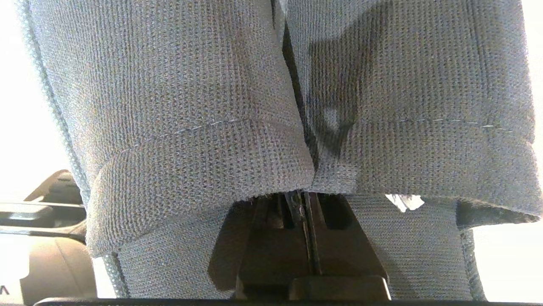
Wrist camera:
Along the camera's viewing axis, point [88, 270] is 0.309 metres out.
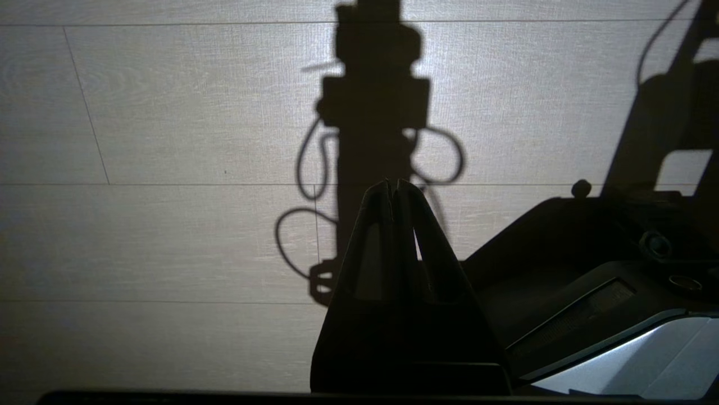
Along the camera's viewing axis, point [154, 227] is 0.522 metres out.
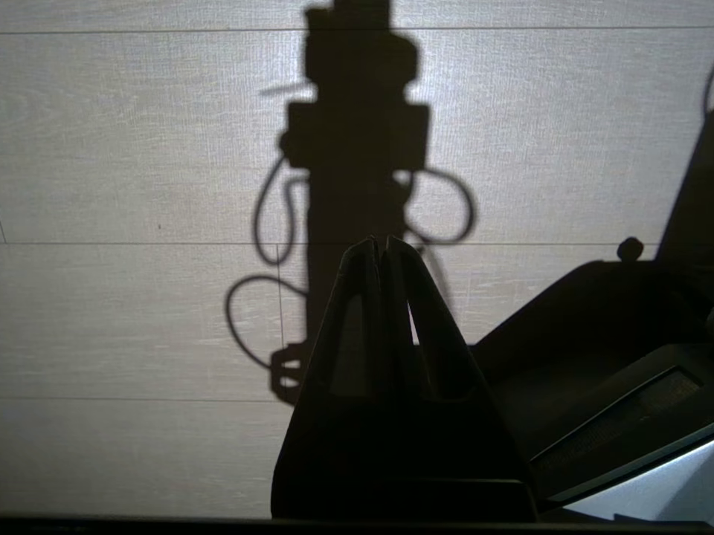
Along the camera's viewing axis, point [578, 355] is 0.528 metres out.
